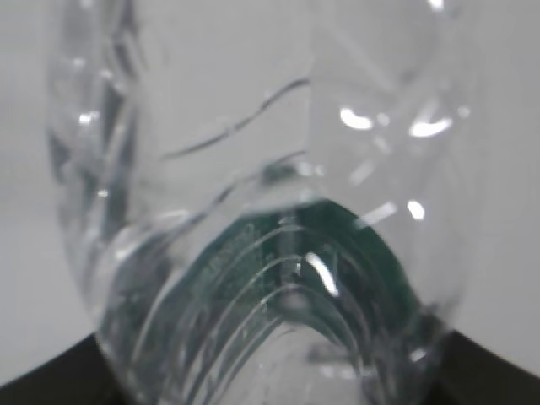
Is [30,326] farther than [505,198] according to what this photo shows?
Yes

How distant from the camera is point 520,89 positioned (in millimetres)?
292

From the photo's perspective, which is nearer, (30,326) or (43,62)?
(43,62)

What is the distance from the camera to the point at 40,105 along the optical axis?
326mm

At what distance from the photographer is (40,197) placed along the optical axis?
0.351 metres

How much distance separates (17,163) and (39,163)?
0.019m

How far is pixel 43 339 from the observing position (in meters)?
0.407

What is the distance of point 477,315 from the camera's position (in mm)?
293

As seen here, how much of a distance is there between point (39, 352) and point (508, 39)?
48.8 centimetres

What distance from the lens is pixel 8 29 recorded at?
0.285 meters

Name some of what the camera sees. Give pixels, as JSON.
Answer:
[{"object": "bottle", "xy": [212, 126]}]

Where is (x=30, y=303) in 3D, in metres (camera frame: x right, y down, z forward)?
(-0.219, 0.105, 0.379)

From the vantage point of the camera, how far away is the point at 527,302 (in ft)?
0.921

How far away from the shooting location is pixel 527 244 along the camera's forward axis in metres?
0.282

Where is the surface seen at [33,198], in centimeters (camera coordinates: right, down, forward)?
(-19.7, 0.9, 34.5)

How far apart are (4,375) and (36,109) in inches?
9.63

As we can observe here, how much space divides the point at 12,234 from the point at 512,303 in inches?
14.99
